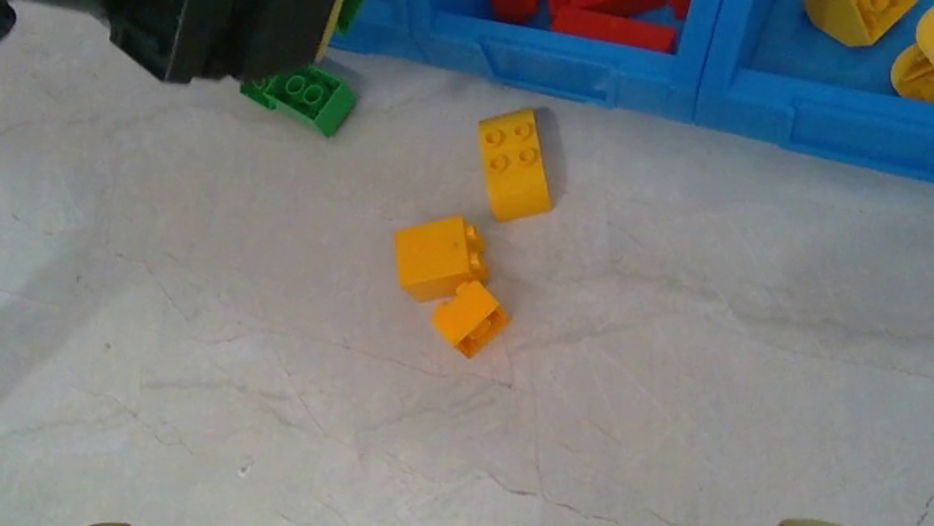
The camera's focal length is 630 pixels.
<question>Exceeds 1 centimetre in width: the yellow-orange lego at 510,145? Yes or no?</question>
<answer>yes</answer>
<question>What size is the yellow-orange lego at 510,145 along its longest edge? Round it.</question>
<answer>6 centimetres</answer>
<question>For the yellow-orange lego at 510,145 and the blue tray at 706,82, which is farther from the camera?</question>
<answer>the yellow-orange lego</answer>
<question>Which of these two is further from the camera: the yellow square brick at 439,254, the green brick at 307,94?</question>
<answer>the green brick</answer>
